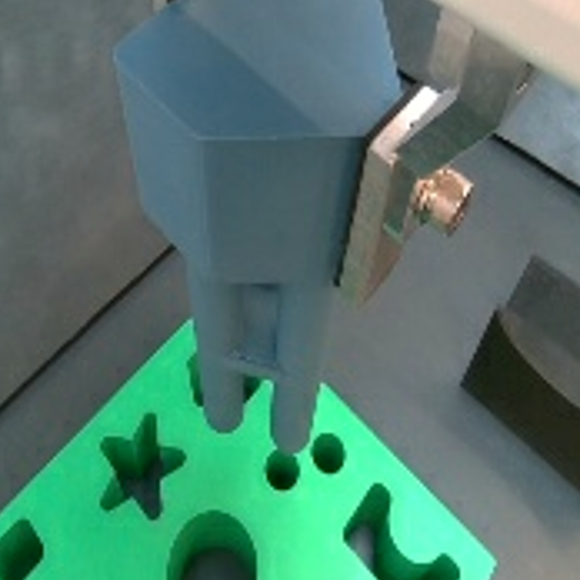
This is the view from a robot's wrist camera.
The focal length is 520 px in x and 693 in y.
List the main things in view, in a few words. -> Two-pronged gripper tool, metal bracket with bolt, board with cut-outs, dark block, grey surface
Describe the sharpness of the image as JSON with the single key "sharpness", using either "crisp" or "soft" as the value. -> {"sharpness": "soft"}
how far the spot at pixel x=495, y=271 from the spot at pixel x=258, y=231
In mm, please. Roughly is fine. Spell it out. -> four hundred two millimetres
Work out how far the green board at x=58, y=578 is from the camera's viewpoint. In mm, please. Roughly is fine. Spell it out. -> two hundred eighty-six millimetres
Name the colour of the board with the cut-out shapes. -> Bright green
